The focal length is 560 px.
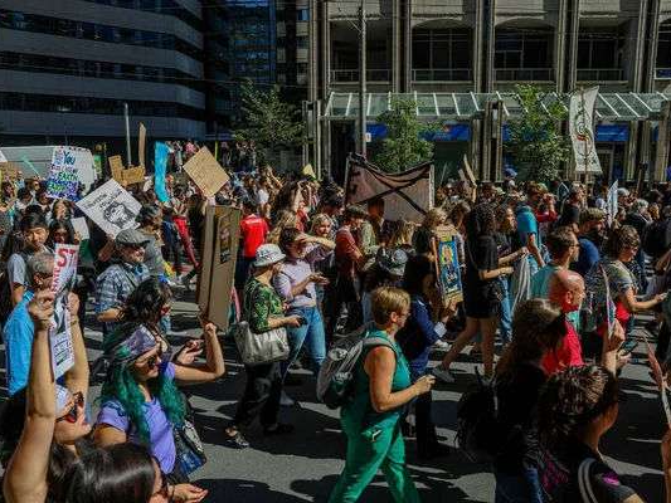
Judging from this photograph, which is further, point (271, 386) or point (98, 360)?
point (271, 386)

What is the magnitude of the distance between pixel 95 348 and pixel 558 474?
6.35 metres

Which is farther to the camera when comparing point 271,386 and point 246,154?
point 246,154

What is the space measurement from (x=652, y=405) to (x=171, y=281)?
28.0 ft

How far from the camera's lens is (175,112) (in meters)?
54.8

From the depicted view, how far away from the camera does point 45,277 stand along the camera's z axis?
3805mm

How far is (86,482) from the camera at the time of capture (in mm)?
1855

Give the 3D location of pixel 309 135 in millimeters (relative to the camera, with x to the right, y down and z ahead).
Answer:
(-1340, -5947, 28659)

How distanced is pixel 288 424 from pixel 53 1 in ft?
176

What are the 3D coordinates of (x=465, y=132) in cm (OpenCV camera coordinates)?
(679, -623, 2913)

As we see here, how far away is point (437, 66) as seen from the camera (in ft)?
106

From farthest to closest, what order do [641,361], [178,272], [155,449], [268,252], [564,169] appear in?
1. [564,169]
2. [178,272]
3. [641,361]
4. [268,252]
5. [155,449]

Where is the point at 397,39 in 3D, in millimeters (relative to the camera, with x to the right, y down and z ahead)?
(3337, -11443, 30136)

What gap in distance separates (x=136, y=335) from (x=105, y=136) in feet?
178

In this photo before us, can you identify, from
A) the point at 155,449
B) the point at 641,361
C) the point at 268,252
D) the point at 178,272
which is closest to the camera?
the point at 155,449

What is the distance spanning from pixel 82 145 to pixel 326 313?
51.6 m

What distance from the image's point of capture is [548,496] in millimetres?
2395

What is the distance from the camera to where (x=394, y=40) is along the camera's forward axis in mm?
30077

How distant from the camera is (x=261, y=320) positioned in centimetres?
440

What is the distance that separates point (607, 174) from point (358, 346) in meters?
30.7

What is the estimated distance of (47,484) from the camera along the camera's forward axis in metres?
1.95

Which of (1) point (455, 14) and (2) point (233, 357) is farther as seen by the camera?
(1) point (455, 14)

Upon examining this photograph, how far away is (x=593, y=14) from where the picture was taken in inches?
1158
